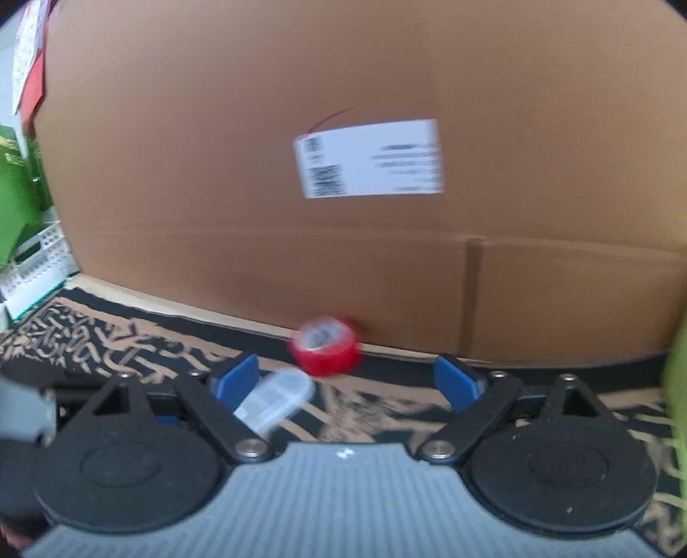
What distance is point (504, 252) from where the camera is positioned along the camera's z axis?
155mm

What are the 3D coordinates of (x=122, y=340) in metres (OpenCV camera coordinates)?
(-0.220, 0.051, 0.256)

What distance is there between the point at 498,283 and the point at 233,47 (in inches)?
8.16

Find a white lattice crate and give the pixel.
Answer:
[34,266]

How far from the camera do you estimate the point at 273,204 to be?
0.192m

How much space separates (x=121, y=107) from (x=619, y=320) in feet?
1.332

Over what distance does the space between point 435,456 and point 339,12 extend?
182mm

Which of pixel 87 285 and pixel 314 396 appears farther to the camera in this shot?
pixel 87 285

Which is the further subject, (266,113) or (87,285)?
(87,285)

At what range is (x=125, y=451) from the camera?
5.0 centimetres

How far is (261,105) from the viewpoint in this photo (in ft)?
0.518

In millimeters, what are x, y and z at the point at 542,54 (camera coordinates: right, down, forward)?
(87, -103, 93)

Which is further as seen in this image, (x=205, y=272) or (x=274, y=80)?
(x=205, y=272)

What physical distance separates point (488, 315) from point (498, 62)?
0.139 m

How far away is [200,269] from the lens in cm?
25.7

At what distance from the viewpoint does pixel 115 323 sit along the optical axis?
0.284 m

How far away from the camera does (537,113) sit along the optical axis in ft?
0.363

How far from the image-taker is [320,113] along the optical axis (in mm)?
150
